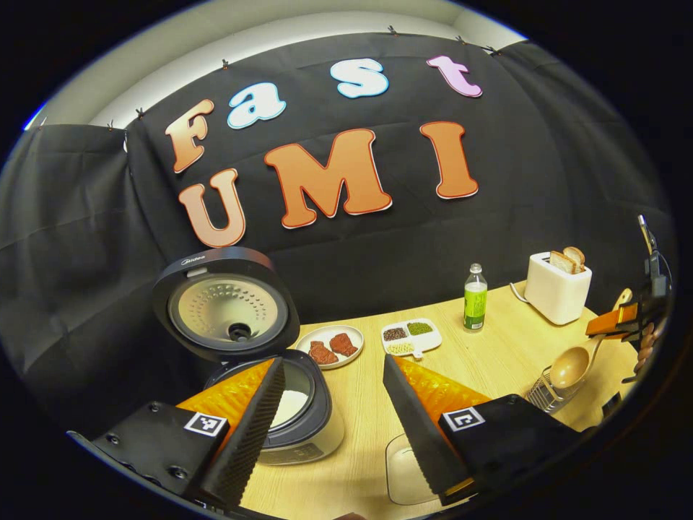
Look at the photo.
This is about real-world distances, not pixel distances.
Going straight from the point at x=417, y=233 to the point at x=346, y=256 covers 24 centimeters.
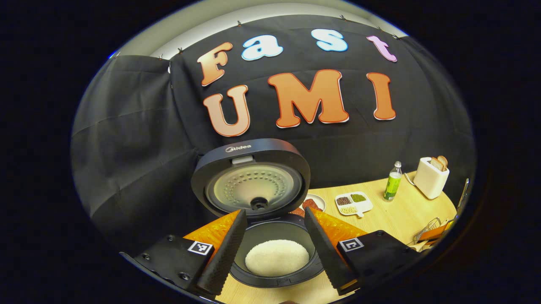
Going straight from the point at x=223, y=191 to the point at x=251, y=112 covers 54 centimeters.
